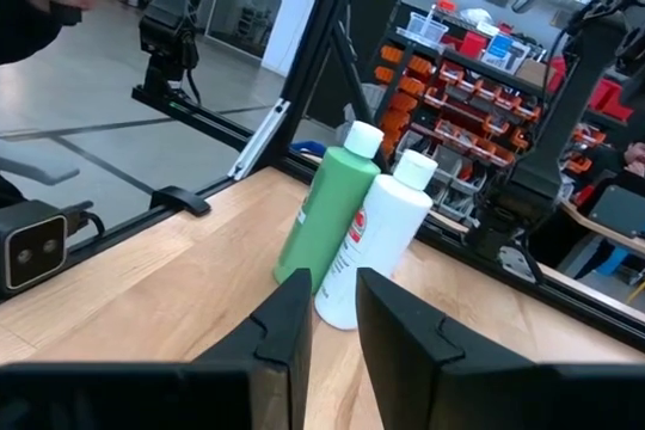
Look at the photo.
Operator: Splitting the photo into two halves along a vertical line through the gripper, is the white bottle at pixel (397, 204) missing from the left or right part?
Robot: left
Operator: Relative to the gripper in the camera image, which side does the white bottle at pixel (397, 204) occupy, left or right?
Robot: right
